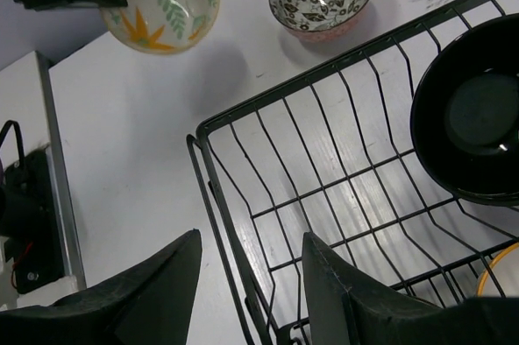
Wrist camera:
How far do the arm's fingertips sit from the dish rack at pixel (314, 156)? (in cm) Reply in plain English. The dish rack at pixel (314, 156) lies roughly 25.3 cm from the fingertips.
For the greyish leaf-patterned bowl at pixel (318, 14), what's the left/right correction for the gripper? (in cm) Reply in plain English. The TCP must translate sideways to align with the greyish leaf-patterned bowl at pixel (318, 14), by 7.2 cm to the right.
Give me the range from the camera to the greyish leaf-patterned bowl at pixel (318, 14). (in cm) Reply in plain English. Relative to the camera, the greyish leaf-patterned bowl at pixel (318, 14) sits at a depth of 42.2 cm.
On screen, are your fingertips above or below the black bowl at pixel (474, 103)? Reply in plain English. The fingertips appear below the black bowl at pixel (474, 103) in the photo.
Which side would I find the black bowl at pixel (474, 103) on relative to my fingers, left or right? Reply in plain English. Compared with the jaws, the black bowl at pixel (474, 103) is off to the right.
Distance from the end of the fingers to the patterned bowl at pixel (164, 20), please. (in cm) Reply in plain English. The gap from the gripper tips to the patterned bowl at pixel (164, 20) is around 30.3 cm.
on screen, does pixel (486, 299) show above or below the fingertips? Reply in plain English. Pixel (486, 299) appears below the fingertips in the picture.
